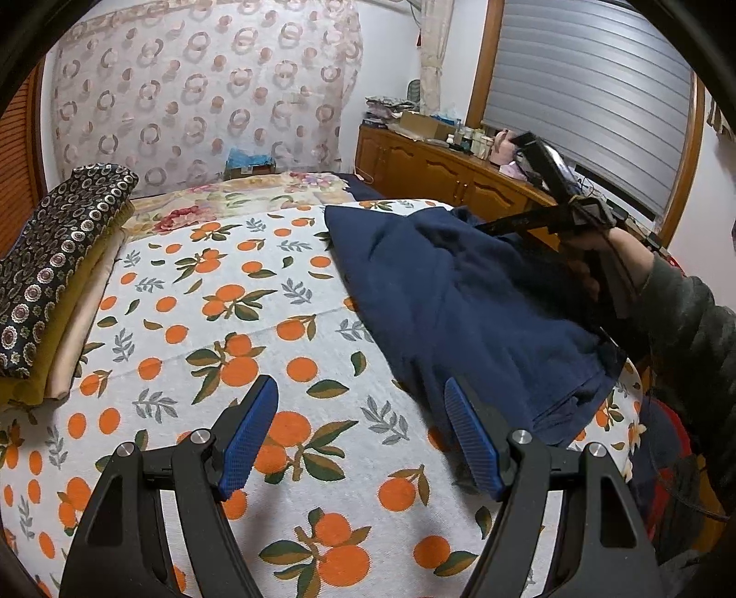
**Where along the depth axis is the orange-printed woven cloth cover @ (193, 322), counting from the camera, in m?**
0.197 meters.

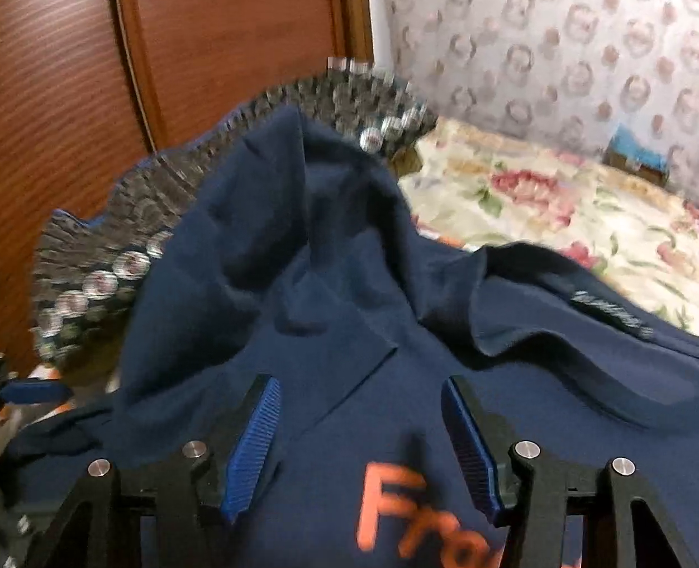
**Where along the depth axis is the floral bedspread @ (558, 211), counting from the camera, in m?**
0.723 meters.

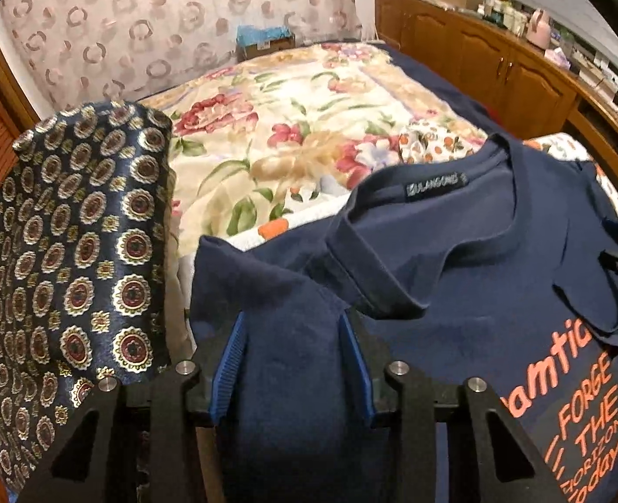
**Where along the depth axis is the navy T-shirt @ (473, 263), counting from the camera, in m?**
0.143 meters.

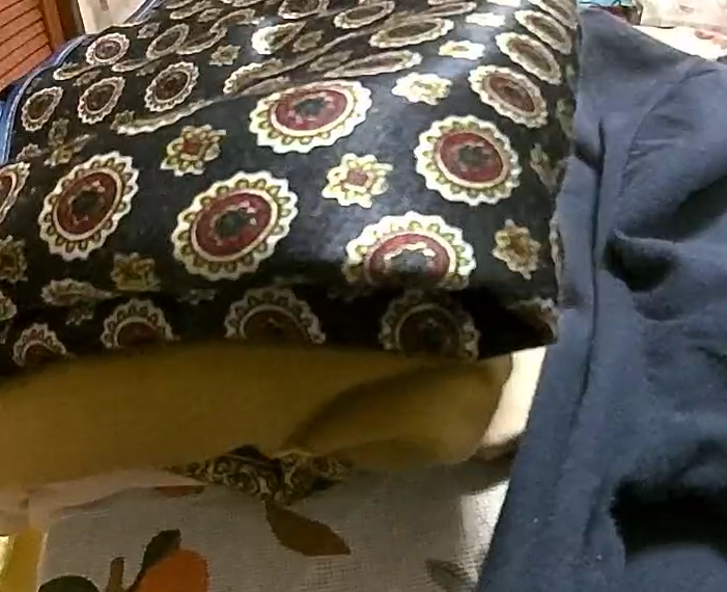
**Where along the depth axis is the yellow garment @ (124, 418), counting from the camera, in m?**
0.108 meters.

